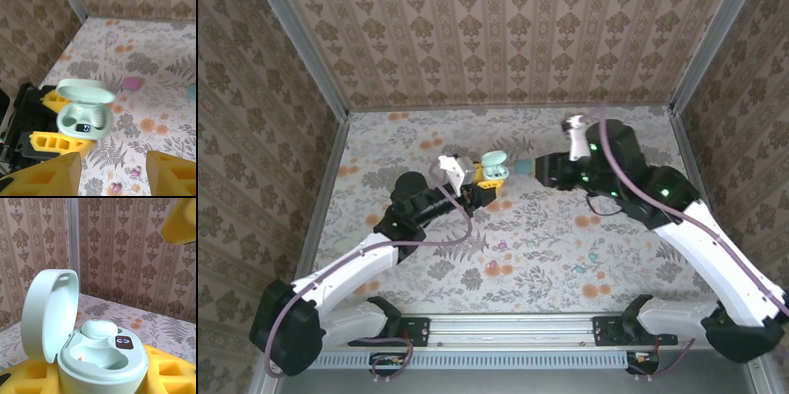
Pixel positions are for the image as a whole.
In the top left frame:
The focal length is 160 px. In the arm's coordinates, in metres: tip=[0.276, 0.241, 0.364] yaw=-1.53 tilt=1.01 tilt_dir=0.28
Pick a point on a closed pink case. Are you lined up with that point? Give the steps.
Closed pink case: pixel (131, 84)
Going straight down, the gripper lands at: (165, 180)
Offset right in the image: about -0.052 m
Offset up in the image: about 0.274 m
Image right, in the arm's axes = (cos(yaw), sin(yaw)) = (cos(-1.53), sin(-1.53)) = (0.041, -0.999)
Image up, in the arm's axes = (-sin(yaw), cos(yaw)) = (0.999, 0.041)
Move = offset right * image right + offset up * image up = -0.052 * (0.041, -0.999) + 0.274 * (0.999, 0.041) = (0.272, 0.063) m
New position = tip + move = (0.276, 0.241) + (0.272, 0.063) = (0.548, 0.304) m
Distance to move = sqrt(0.272^2 + 0.063^2) = 0.279 m
Lined up (within 0.02 m)? 0.279 >= 0.02, so no
